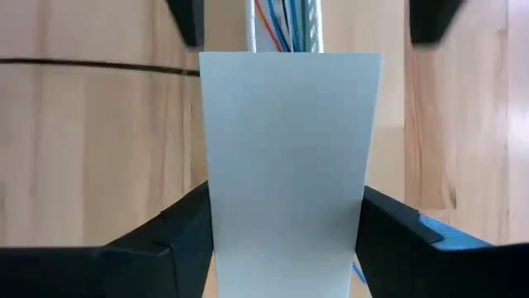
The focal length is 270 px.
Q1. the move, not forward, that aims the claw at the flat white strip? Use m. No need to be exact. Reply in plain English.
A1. The planar move that aligns the end effector with the flat white strip is 0.00 meters left and 0.02 meters up.

